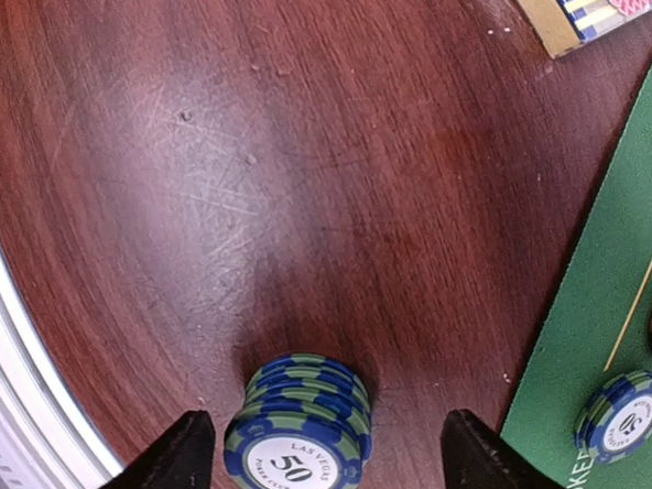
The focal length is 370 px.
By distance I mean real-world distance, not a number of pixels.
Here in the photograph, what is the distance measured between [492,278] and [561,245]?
25mm

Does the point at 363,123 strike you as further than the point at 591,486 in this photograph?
No

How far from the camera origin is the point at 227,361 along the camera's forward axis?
0.368 ft

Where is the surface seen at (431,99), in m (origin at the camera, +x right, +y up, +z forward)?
(0.028, 0.039, 0.092)

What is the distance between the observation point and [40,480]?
0.136 m

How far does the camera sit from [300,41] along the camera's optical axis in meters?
0.091

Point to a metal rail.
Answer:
(7,392)

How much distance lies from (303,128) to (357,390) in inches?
2.97

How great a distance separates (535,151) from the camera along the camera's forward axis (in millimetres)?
93

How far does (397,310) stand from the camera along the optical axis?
0.105 m

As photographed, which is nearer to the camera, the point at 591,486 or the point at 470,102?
the point at 470,102

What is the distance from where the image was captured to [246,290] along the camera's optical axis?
107mm

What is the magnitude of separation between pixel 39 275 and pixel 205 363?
2.90 inches

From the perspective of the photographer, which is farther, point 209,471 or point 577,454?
point 577,454

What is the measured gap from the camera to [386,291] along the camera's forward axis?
0.104 m

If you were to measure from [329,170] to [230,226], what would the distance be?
3.2cm

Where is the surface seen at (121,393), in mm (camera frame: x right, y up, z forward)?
(-77, -57, 119)

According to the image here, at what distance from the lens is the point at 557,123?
9.1cm
